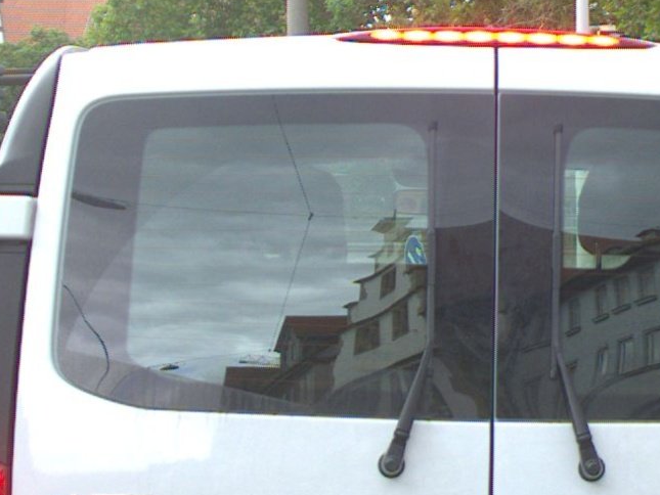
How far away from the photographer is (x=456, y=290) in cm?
541

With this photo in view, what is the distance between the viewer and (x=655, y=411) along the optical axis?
547cm

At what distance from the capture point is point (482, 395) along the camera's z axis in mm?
5426

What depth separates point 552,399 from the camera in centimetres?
548

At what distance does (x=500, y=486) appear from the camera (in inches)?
214

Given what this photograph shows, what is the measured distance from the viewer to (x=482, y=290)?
5402mm

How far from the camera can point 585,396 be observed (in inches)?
213

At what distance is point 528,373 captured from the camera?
5431mm
